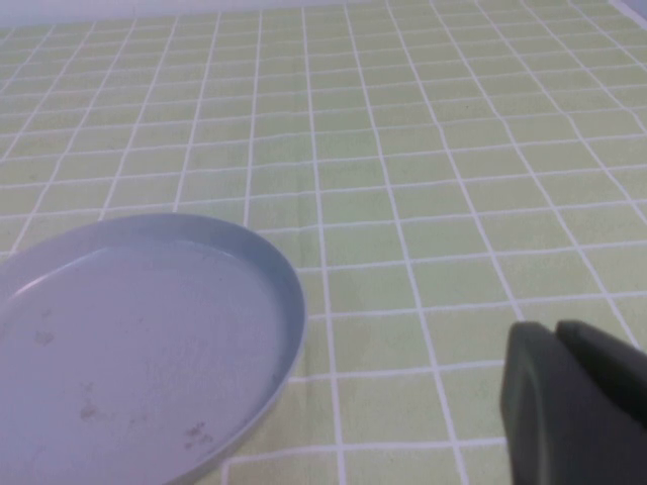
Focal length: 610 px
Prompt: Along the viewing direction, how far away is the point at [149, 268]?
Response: 372 mm.

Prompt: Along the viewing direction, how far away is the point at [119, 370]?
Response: 315 mm.

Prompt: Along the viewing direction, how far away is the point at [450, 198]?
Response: 422 mm.

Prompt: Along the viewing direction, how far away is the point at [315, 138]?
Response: 494 mm.

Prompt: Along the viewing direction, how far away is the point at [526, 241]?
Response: 384 mm.

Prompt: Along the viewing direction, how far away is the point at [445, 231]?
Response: 395 mm.

